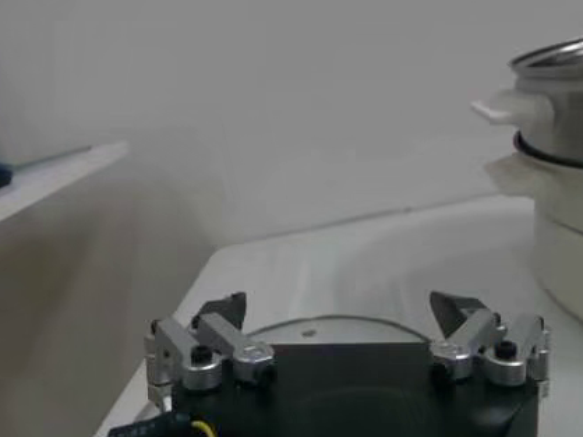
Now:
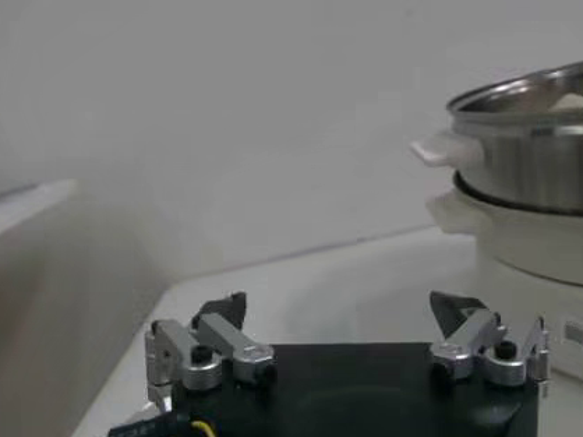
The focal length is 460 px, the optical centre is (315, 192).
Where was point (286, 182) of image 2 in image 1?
[333, 149]
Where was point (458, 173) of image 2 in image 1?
[519, 134]
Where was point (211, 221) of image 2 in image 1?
[257, 187]
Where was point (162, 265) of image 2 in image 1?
[209, 230]
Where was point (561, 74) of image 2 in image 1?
out of view
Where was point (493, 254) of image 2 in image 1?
[555, 219]
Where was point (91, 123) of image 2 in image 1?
[142, 88]
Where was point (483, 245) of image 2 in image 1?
[544, 209]
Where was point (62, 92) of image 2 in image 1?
[115, 57]
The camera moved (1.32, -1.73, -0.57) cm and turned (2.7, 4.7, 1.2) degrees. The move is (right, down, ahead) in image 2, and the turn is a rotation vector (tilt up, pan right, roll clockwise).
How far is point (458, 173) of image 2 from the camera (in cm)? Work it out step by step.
In image 1: (519, 134)
Lens distortion: small
Without the rotation = (519, 134) rotated by (-2.7, -4.7, -1.2) degrees = (473, 154)
Parallax in y = 154 - 173 = -19 px
Pixels from centre = 154 - 192 = -38 px
Depth = (focal length × move down - pixels from centre × move ahead) / parallax = (460 × (-1.73) - (-38) × (-0.57)) / (-19) = (-795.8 - 21.66) / (-19) = -817.46 / (-19) = 43.0 cm
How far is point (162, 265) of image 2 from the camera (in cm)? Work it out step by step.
In image 1: (209, 230)
Lens distortion: small
Without the rotation = (209, 230) rotated by (-2.7, -4.7, -1.2) degrees = (169, 256)
Parallax in y = 256 - 265 = -9 px, too small to triangulate
Depth ≈ 75.2 cm
